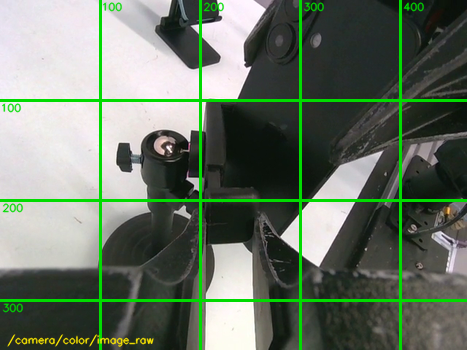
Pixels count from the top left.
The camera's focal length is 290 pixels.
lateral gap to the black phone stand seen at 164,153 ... left by 1.6 inches
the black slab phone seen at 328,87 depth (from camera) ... 5.1 inches
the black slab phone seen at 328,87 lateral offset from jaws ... right by 1.8 inches
